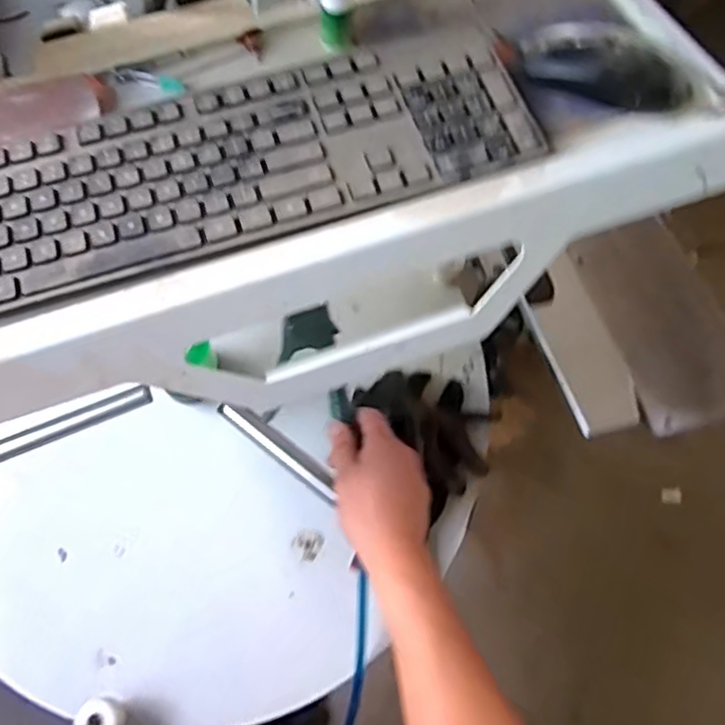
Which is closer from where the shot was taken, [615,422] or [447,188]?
[447,188]

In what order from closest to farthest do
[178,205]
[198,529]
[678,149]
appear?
[178,205], [678,149], [198,529]

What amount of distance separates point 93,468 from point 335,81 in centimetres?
50.0

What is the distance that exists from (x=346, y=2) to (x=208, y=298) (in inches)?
9.63

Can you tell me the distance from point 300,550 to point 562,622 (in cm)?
95.4

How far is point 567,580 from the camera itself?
1462 mm

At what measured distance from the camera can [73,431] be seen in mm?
708

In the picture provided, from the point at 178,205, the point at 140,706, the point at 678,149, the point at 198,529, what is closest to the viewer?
the point at 178,205

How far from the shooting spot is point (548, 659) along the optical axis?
144.2 centimetres

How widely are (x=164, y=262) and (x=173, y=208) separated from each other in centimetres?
3.8

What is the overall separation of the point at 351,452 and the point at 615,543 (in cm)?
119.0

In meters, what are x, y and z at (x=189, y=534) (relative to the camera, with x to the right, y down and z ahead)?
(-0.185, 0.173, 0.687)

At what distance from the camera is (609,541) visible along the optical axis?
60.62 inches

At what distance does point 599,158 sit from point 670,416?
1.161 feet

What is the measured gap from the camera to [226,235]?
39.4 centimetres

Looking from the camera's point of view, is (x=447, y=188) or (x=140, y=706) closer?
(x=447, y=188)

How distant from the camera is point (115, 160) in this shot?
1.314ft

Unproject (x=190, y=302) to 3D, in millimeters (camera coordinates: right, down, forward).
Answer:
(-108, -38, 384)

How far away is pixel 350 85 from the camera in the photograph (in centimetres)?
42.9

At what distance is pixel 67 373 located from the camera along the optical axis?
0.373 metres

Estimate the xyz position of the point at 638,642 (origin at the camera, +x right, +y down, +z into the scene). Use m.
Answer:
(0.589, 0.590, 1.625)

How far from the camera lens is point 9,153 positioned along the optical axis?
0.394m

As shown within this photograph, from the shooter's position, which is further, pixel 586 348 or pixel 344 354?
pixel 586 348
